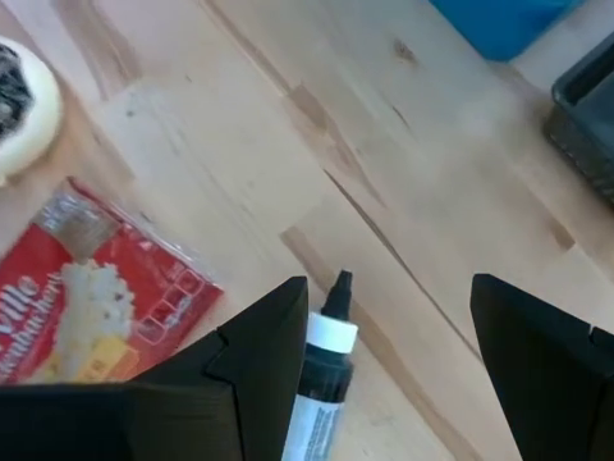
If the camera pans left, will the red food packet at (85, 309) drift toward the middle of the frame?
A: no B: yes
B
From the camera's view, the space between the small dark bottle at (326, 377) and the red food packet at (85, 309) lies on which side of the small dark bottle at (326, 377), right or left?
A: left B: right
A
